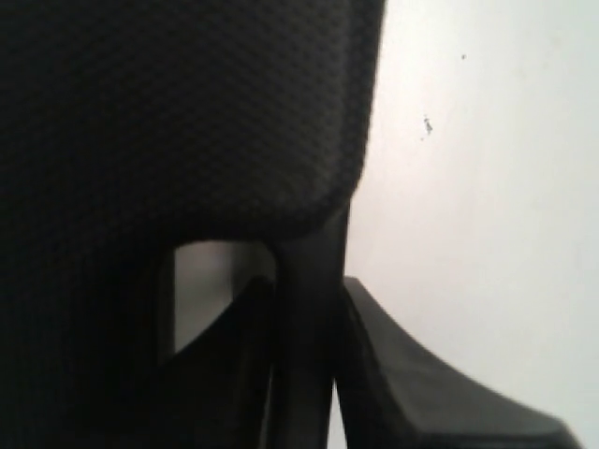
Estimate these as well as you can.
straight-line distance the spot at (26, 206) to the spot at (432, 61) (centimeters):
10.5
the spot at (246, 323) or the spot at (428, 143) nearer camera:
spot at (246, 323)
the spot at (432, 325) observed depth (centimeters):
14.9
